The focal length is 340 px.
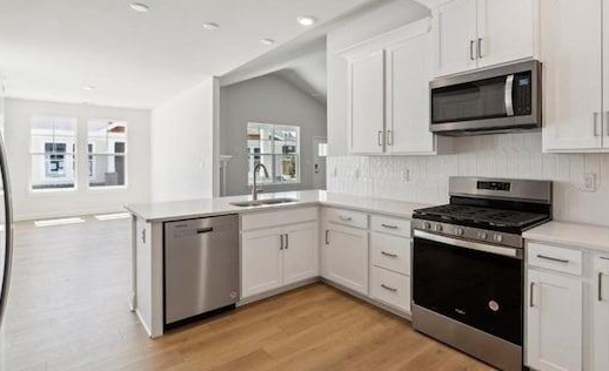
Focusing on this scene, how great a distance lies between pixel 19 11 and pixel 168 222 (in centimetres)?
246

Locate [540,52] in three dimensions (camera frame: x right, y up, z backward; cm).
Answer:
(145, 83, -209)

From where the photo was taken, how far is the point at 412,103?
2885 millimetres

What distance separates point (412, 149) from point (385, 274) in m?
1.07

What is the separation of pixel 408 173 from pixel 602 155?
1425mm

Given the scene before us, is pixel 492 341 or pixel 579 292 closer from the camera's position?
pixel 579 292

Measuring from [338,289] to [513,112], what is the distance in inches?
85.5

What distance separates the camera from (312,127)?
8.95 meters

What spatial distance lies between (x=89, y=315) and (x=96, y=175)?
6.27 m

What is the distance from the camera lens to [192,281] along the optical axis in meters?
2.64

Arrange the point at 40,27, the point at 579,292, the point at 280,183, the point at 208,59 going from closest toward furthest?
the point at 579,292
the point at 40,27
the point at 208,59
the point at 280,183

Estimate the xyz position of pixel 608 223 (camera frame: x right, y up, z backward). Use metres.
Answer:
(1.86, -0.23, -2.14)

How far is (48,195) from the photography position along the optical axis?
735cm

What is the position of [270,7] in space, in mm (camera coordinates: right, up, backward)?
(-304, 1601, -2955)

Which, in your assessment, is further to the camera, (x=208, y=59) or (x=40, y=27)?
(x=208, y=59)

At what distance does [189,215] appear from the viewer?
8.49ft

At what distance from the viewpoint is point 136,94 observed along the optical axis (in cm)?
670

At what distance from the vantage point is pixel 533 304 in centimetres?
198

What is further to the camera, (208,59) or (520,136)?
(208,59)

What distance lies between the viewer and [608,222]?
2139 millimetres

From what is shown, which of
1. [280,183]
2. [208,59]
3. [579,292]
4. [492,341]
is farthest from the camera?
[280,183]

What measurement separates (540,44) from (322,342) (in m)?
2.41

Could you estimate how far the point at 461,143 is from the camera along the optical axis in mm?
2850
